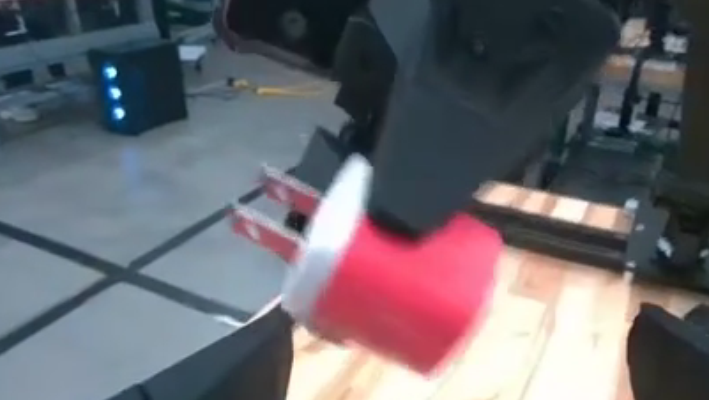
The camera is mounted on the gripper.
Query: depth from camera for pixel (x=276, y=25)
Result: About 0.19 m.
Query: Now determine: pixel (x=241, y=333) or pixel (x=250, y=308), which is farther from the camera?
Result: Pixel (x=250, y=308).
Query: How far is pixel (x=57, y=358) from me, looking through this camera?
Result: About 1.80 m.
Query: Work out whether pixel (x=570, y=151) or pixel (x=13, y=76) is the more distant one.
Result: Pixel (x=13, y=76).
